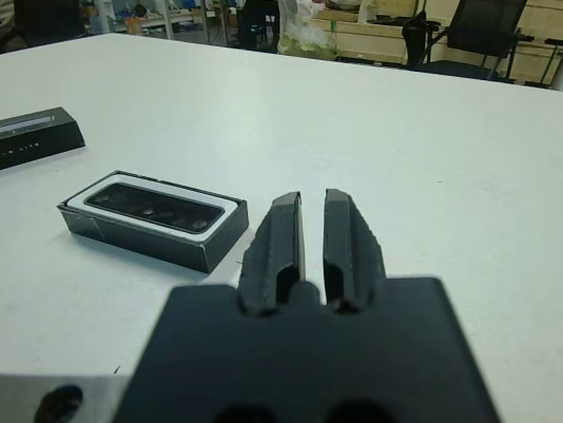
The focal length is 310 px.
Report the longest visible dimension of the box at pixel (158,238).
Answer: About 10.8 cm.
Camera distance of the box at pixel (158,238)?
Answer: About 17.8 cm.
